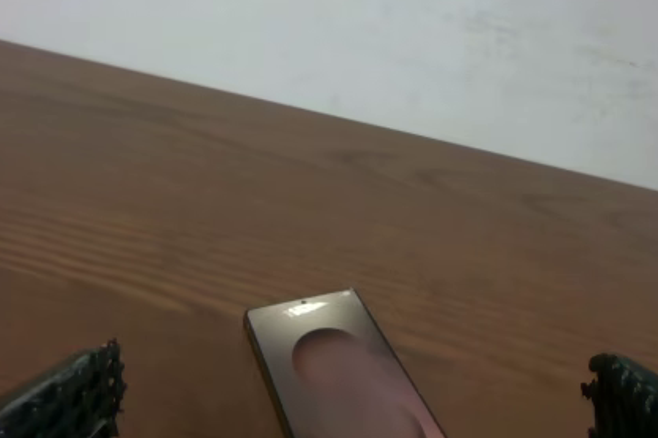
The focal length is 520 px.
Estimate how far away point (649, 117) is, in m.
0.597
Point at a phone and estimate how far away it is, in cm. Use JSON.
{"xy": [362, 430], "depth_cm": 26.3}
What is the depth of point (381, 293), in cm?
36.6
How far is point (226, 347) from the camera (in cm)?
29.7
